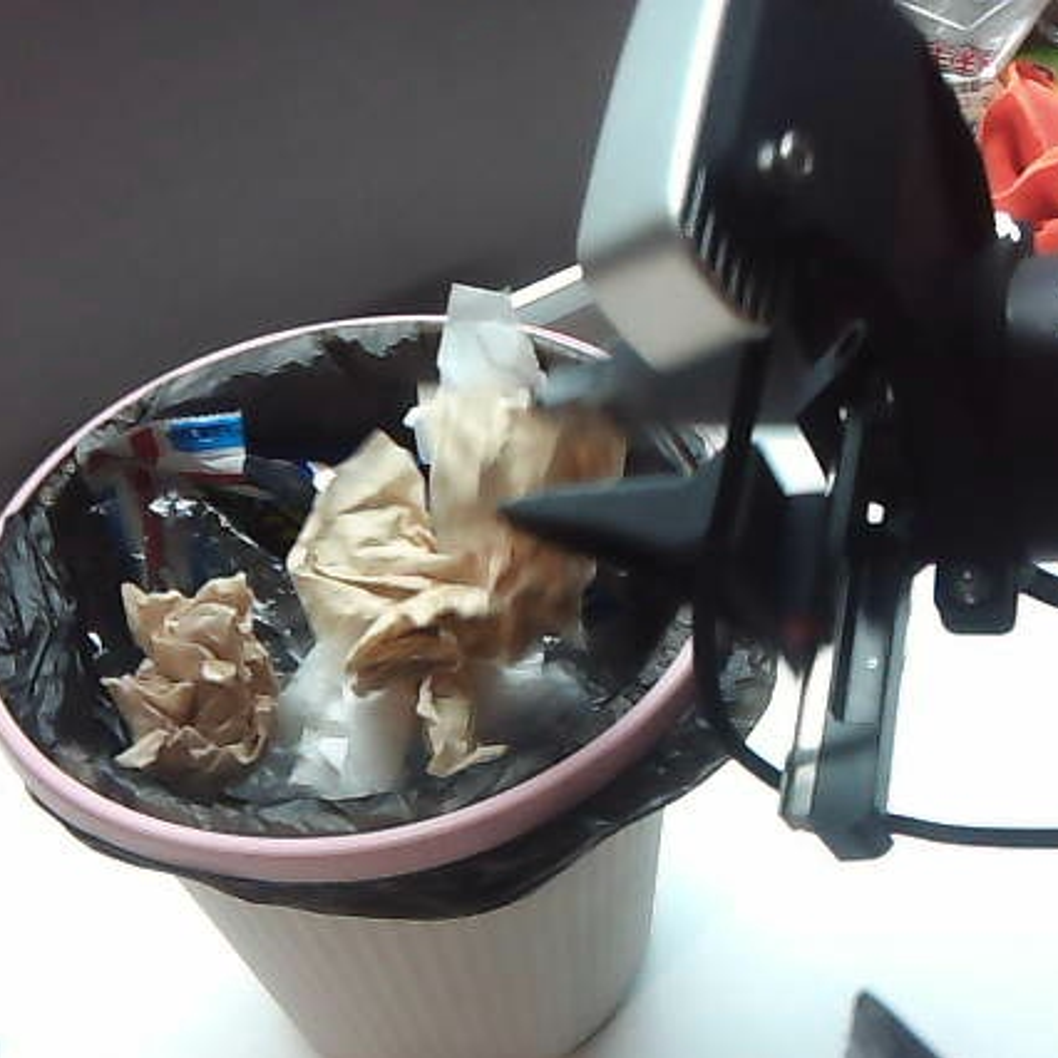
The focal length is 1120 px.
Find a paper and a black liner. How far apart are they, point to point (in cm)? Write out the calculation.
Paper: pixel (194, 706), depth: about 32.4 cm
Black liner: pixel (311, 391), depth: about 44.6 cm
Gap across the image: about 11.4 cm
Depth gap = 44.6 - 32.4 = 12.2 cm
Distance = sqrt(gap across the image^2 + depth gap^2) = sqrt(11.4^2 + 12.2^2) = 16.7 cm
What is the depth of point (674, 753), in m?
0.31
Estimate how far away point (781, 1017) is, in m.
0.51
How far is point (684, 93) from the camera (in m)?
0.15
